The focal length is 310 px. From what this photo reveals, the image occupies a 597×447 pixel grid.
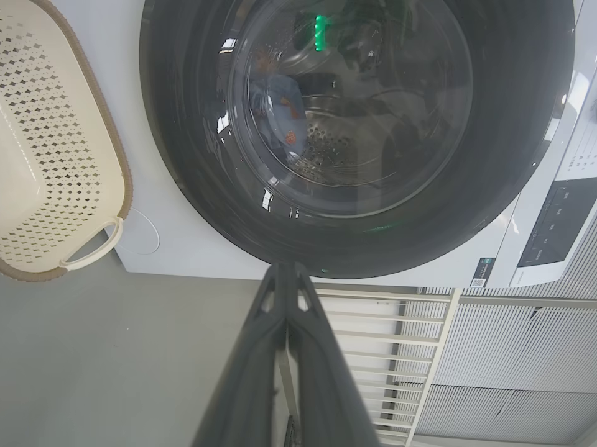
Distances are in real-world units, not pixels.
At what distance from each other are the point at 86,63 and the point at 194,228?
0.261 m

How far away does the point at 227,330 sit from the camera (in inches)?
43.78

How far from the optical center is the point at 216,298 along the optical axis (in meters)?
1.030

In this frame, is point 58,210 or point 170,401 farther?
point 170,401

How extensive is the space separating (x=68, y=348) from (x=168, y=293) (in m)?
0.284

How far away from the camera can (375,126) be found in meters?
0.389

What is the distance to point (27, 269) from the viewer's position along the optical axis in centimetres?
30.7

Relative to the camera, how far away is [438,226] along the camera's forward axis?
0.391 metres

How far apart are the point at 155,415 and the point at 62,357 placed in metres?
0.346

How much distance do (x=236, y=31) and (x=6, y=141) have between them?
337mm

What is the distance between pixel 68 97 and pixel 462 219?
52.1 cm

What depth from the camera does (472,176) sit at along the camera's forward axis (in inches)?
14.08

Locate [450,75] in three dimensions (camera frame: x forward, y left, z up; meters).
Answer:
(0.325, -0.169, 0.164)

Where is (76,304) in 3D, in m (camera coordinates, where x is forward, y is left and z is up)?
(0.477, 0.360, -0.133)

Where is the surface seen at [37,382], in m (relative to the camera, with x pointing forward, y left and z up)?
(0.409, 0.370, -0.227)

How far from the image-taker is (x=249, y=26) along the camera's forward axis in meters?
0.322

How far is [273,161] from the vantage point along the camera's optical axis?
0.436 m

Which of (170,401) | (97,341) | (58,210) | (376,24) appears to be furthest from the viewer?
(170,401)

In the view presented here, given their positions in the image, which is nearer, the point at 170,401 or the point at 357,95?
the point at 357,95

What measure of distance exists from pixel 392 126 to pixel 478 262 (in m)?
0.243

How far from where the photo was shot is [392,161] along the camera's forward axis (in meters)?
0.388

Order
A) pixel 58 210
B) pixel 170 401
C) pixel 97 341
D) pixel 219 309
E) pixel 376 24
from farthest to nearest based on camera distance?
pixel 219 309 > pixel 170 401 > pixel 97 341 > pixel 58 210 > pixel 376 24

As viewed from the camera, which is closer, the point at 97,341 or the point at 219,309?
the point at 97,341
